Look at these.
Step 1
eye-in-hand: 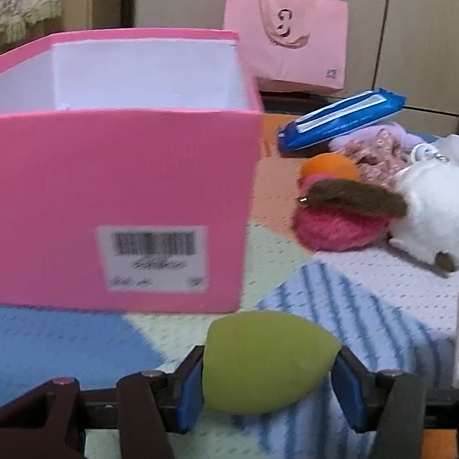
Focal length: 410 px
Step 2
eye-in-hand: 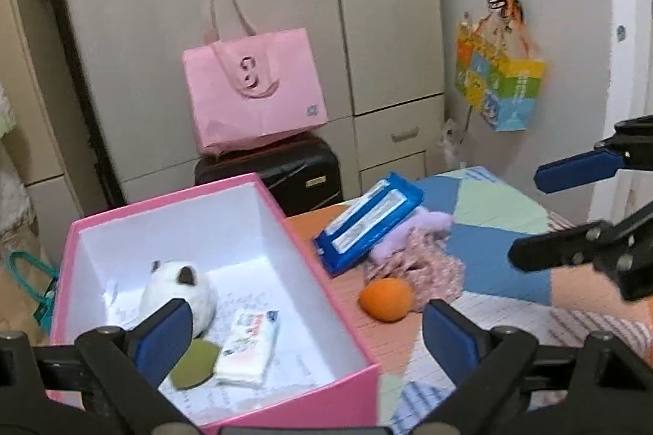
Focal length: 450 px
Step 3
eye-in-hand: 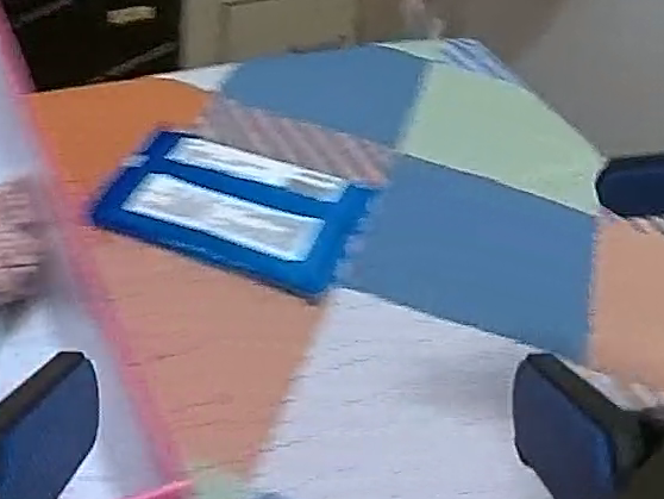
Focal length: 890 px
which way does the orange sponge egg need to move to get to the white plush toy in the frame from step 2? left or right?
left
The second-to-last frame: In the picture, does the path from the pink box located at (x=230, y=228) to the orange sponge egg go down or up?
down
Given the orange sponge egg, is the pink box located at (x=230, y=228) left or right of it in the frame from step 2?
left
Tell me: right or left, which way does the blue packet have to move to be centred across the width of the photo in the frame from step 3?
right
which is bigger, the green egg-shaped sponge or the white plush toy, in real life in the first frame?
white plush toy
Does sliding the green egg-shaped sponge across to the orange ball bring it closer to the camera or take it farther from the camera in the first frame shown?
farther
